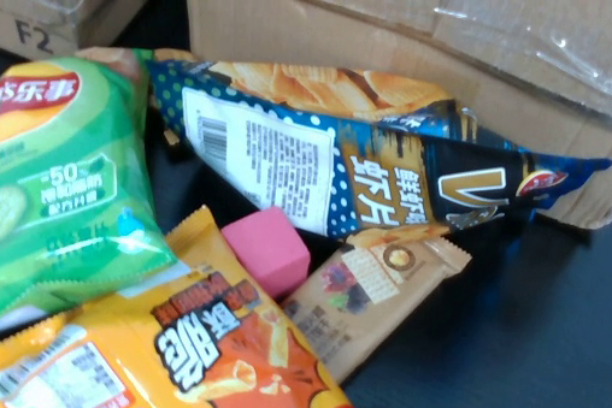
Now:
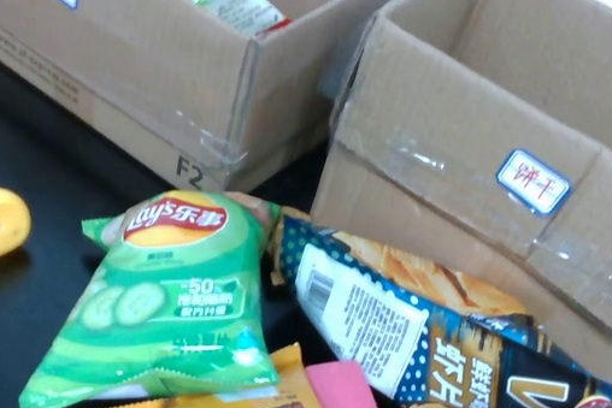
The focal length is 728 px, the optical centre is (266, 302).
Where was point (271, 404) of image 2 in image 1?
[185, 284]
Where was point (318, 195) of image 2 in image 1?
[191, 23]
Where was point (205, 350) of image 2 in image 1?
[84, 247]
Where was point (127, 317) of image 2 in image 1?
out of view
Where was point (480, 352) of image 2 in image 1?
[400, 159]
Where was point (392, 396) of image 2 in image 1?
[325, 233]
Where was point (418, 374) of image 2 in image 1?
[344, 202]
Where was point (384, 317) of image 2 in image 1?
[290, 149]
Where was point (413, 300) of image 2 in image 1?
[314, 120]
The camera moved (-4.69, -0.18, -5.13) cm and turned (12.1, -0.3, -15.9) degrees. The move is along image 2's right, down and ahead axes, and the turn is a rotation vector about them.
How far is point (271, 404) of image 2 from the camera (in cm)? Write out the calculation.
Same point in image 1: (185, 284)
Lens distortion: small
Corrected for the turn = (185, 284) rotated by (-12.1, 0.3, 15.9) degrees = (174, 416)
Parallax in x = 174 - 271 = -97 px
Pixels from centre = 174 - 266 = -92 px
Depth = (focal length · move right - pixels from centre · move ahead) / parallax = (728 · (-4.69) - (-92) · (-5.13)) / (-97) = (-3414.32 - 471.96) / (-97) = -3886.28 / (-97) = 40.1 cm
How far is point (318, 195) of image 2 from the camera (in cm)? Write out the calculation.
Same point in image 1: (191, 23)
Lens distortion: small
Corrected for the turn = (191, 23) rotated by (-12.1, 0.3, 15.9) degrees = (253, 178)
Parallax in x = 253 - 318 = -65 px
Pixels from centre = 253 - 266 = -13 px
Depth = (focal length · move right - pixels from centre · move ahead) / parallax = (728 · (-4.69) - (-13) · (-5.13)) / (-65) = (-3414.32 - 66.69) / (-65) = -3481.01 / (-65) = 53.6 cm
